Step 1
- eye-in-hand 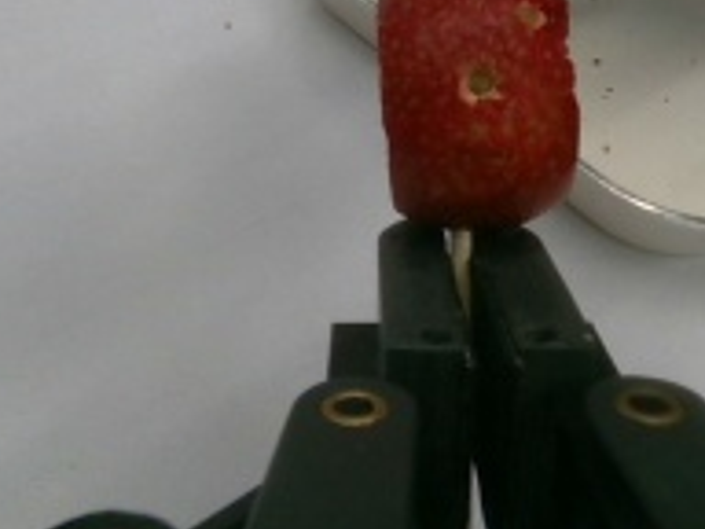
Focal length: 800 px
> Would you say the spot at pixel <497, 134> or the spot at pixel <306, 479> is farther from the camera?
The spot at pixel <497, 134>.
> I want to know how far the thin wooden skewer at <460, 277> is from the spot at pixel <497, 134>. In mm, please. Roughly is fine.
18 millimetres.
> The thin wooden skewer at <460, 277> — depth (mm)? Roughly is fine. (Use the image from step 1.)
96 millimetres.
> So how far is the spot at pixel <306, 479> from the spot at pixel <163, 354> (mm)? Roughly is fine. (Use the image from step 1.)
93 millimetres.
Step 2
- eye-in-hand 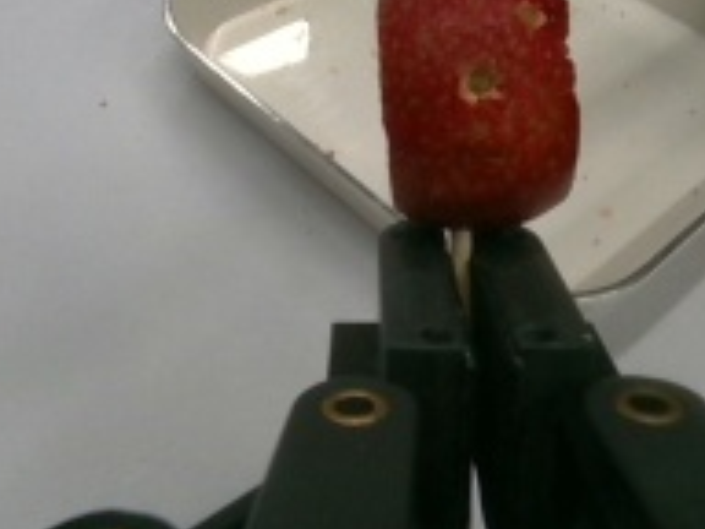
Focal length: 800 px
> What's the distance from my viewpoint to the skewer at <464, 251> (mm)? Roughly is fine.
98 millimetres.
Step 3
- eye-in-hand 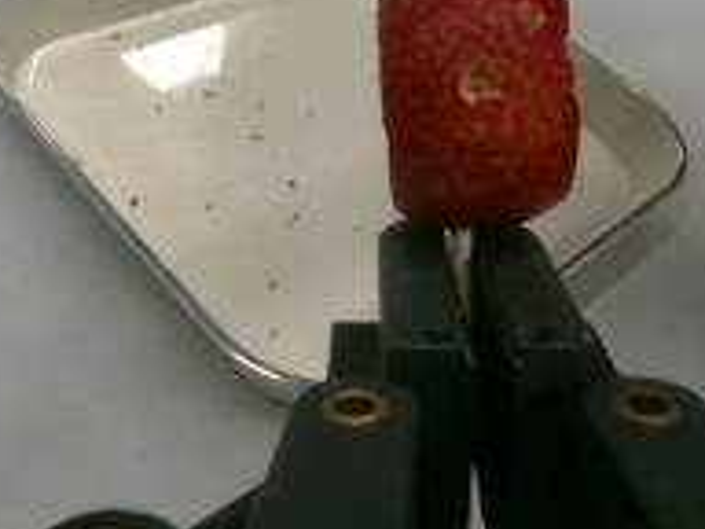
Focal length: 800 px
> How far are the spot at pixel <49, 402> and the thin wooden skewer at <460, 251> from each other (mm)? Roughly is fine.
93 millimetres.
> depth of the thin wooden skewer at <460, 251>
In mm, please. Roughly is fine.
99 millimetres.
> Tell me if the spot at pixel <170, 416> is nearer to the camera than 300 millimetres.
Yes.
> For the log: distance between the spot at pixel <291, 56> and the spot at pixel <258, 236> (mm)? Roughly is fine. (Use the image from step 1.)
59 millimetres.
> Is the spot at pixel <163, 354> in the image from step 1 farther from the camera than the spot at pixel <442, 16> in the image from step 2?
Yes.
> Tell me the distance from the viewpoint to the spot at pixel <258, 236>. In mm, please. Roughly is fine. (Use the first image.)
168 millimetres.
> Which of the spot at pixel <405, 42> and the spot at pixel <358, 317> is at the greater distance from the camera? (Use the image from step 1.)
The spot at pixel <358, 317>.
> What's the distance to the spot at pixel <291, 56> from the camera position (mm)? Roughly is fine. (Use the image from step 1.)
203 millimetres.
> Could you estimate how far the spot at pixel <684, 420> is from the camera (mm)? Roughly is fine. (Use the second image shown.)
68 millimetres.
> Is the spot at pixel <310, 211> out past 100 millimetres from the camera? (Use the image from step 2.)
Yes.
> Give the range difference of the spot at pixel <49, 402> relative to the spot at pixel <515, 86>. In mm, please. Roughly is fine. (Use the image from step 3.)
64 millimetres.
